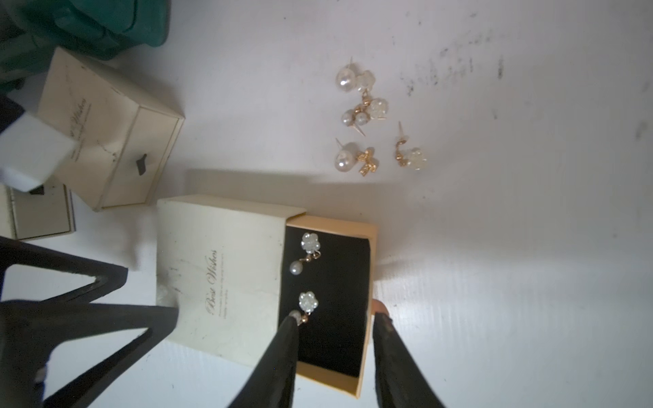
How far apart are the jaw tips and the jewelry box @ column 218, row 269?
Around 8.5 cm.
